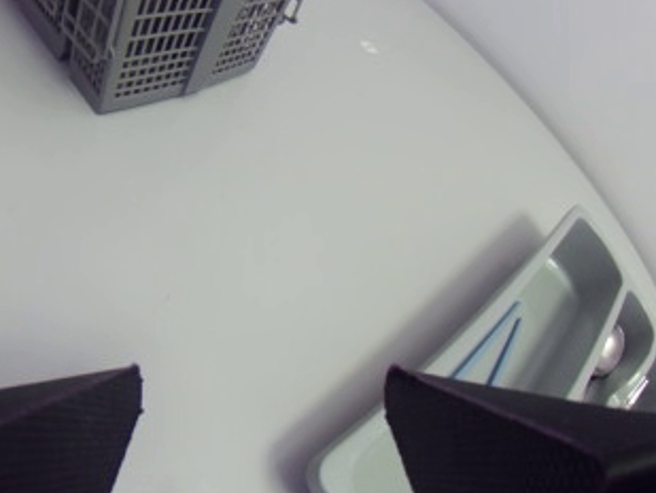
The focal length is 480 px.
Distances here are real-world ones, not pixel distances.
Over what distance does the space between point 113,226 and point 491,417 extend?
0.742 ft

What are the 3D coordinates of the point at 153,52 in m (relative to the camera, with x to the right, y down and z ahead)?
(-0.101, -0.117, 0.259)

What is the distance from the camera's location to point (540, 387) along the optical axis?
12.57 inches

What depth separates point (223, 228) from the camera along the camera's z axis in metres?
0.278

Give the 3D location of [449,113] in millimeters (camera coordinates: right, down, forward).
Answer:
(132, -141, 495)

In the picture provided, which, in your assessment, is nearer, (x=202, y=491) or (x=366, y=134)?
(x=202, y=491)

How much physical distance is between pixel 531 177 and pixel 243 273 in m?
0.390

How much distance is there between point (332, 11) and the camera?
1.650ft

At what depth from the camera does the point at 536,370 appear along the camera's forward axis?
345 millimetres

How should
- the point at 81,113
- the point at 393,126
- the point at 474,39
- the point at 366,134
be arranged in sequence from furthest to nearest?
the point at 474,39, the point at 393,126, the point at 366,134, the point at 81,113

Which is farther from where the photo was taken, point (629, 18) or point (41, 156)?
point (629, 18)

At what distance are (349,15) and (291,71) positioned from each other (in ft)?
0.578

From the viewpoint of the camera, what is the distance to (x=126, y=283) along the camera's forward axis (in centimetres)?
23.0

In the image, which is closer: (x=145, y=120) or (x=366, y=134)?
(x=145, y=120)

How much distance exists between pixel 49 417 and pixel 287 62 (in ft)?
1.268

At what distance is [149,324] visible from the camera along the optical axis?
0.225 metres

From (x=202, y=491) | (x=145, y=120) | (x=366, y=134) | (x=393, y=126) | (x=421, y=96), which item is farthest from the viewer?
(x=421, y=96)

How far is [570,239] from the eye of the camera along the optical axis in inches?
16.35

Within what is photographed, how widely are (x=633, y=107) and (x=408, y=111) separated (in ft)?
1.226

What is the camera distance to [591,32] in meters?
0.559

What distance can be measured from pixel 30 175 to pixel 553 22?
0.673 meters

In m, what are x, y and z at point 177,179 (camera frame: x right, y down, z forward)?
(-0.090, -0.041, 0.279)

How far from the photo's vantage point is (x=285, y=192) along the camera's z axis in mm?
317
